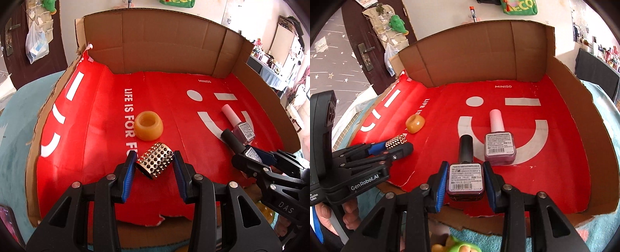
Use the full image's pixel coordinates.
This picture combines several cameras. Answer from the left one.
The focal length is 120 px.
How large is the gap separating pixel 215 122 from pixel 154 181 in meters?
0.130

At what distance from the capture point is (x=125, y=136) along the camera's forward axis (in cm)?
14.4

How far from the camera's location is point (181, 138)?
147 mm

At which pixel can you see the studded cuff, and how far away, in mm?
(154, 160), 102 mm

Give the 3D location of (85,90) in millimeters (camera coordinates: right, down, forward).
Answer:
(-99, -49, 148)

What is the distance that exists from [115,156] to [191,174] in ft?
0.271

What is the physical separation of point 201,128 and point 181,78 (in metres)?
0.130

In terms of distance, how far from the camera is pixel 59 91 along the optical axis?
99mm

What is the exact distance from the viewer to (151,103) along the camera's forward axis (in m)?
0.182

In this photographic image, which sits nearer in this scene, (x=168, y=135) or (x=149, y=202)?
(x=149, y=202)

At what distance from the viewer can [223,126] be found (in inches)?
6.69

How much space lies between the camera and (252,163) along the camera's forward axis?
99 millimetres

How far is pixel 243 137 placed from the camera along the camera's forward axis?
0.458 ft

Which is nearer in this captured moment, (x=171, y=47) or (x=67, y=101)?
(x=67, y=101)

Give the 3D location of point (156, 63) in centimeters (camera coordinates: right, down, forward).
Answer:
(0.4, -12.4, 22.5)

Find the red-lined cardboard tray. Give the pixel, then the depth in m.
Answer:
(96, 136), 0.128 m

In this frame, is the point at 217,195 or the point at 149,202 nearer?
the point at 217,195

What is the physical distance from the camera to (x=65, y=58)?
90.0cm

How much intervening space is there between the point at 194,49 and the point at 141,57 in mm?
110
